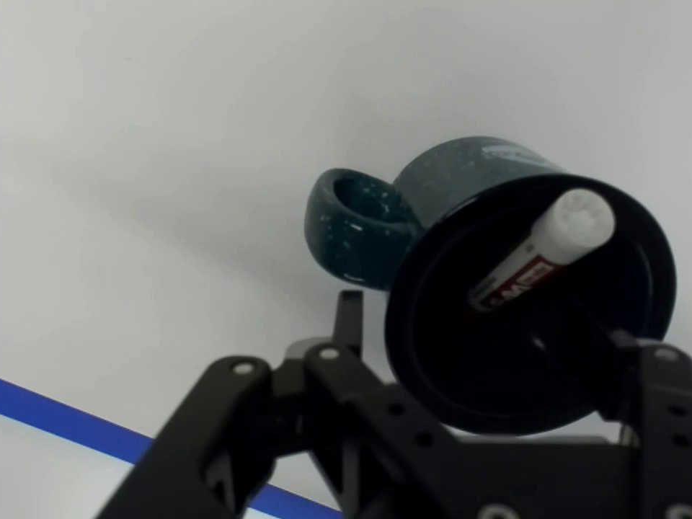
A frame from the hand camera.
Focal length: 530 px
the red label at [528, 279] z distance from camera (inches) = 7.2
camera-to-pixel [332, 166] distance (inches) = 9.8
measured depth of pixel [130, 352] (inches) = 11.3
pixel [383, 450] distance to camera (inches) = 3.4
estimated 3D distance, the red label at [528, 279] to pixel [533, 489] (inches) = 4.4
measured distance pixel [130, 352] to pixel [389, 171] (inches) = 6.6
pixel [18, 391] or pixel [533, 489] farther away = pixel [18, 391]
